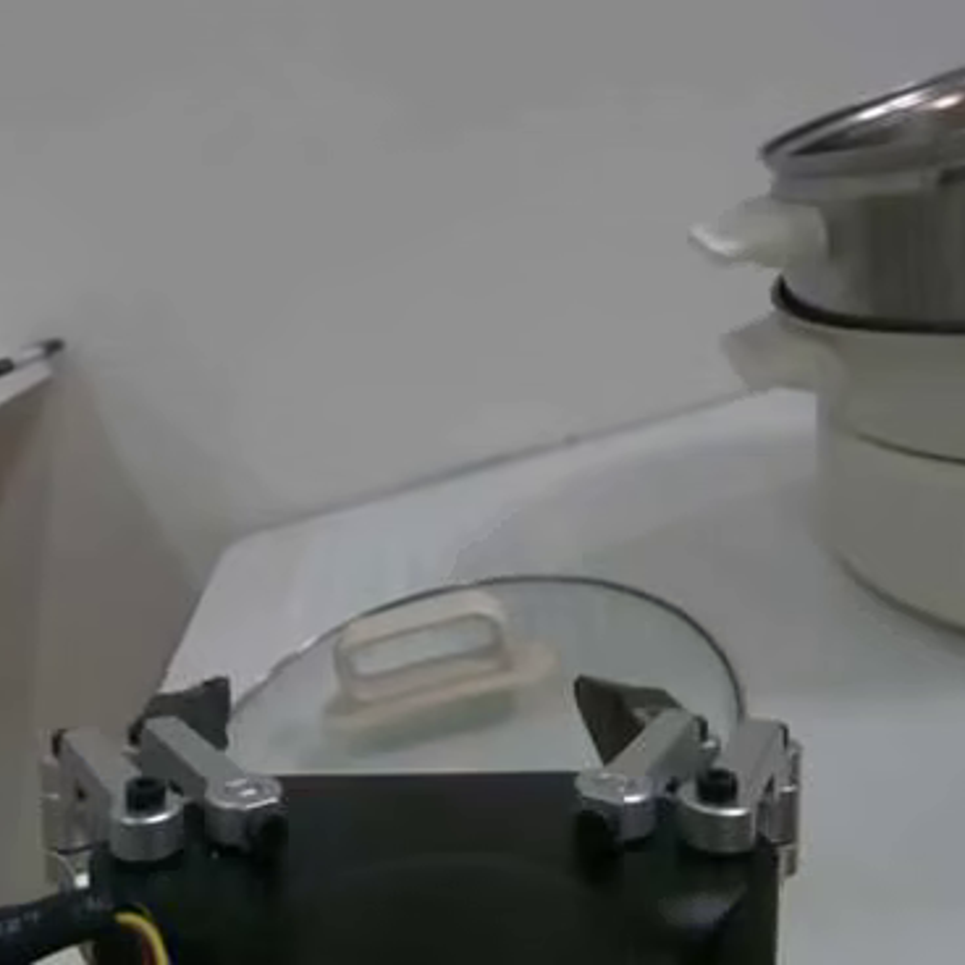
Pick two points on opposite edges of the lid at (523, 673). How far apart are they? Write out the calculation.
Actual size ~ 26.3 cm
Opposite edges: (267, 677), (729, 671)
Size in pixels = sqrt((729 - 267)**2 + (677 - 671)**2) = 462 px
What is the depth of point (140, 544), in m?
0.816
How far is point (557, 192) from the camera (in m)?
0.686
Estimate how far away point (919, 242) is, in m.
0.319
